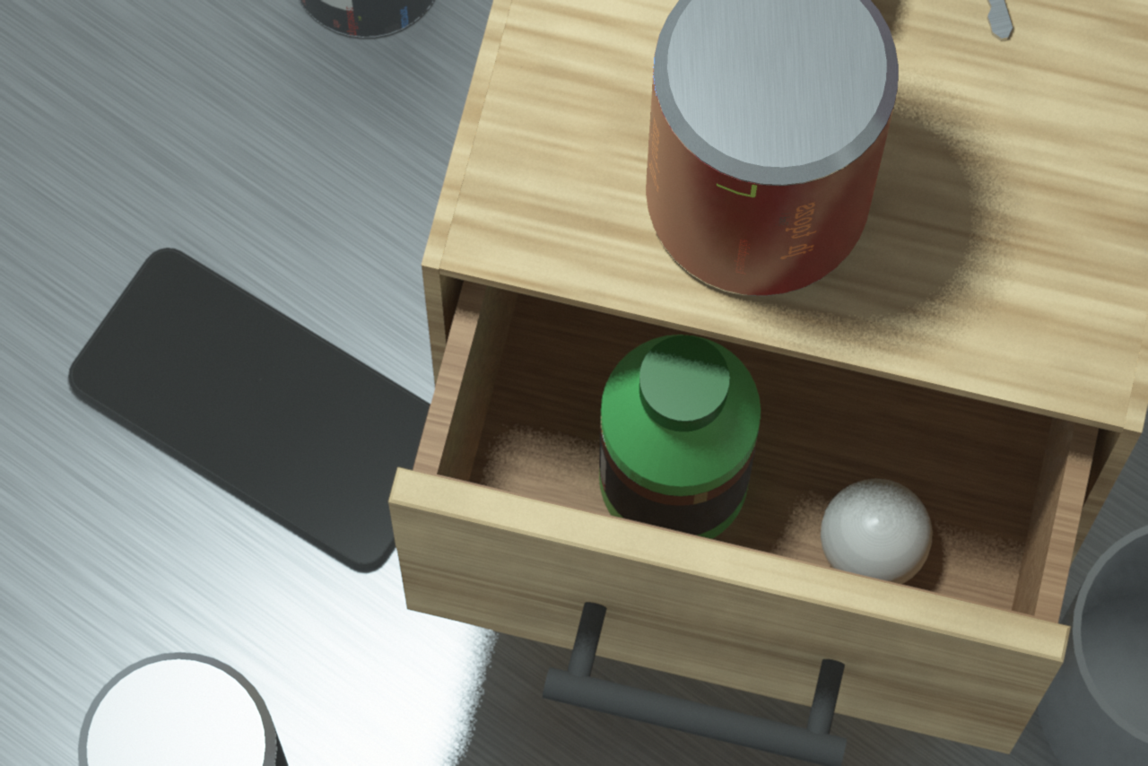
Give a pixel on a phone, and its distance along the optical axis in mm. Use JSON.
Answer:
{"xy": [255, 404], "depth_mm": 1473}

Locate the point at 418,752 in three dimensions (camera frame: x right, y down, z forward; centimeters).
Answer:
(-6.3, 14.9, 143.7)

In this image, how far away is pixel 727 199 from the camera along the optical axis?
3.553 ft

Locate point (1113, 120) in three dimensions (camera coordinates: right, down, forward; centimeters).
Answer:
(17.9, -8.7, 118.3)

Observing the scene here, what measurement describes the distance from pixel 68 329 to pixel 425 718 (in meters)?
0.224

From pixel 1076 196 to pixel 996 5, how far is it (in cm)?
7.1

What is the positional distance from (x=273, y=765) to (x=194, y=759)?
0.030m

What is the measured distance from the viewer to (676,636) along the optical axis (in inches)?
48.34

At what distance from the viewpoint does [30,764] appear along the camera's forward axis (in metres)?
1.435

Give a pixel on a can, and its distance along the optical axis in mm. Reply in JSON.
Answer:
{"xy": [767, 137], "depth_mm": 1063}

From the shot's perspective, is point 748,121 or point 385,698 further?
point 385,698

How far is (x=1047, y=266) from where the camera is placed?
3.831 ft

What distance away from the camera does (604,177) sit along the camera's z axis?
1177mm

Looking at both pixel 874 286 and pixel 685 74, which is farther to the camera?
pixel 874 286

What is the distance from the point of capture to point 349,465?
1.465 meters

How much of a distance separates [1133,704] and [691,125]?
18.50 inches

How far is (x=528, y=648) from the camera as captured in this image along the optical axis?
1450 mm

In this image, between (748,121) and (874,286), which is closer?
(748,121)

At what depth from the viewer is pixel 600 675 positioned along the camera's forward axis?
1.447 metres
